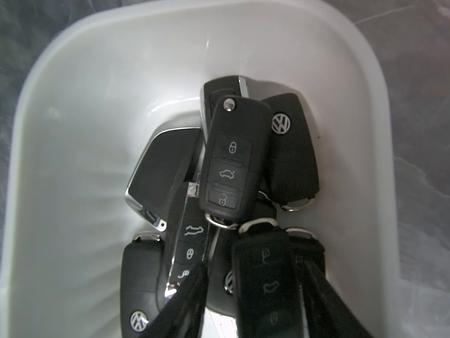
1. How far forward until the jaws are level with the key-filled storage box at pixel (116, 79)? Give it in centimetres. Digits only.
5.7
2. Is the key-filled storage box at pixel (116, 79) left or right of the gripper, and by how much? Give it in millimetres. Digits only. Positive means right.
-77
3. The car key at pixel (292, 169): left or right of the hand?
right
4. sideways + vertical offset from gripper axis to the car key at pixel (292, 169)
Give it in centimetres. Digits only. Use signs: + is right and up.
[2.6, 3.5]
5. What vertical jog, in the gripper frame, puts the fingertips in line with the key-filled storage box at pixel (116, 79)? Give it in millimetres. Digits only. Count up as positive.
79
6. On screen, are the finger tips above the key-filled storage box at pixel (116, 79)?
no
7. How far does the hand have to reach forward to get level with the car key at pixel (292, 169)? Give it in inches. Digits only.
1.4
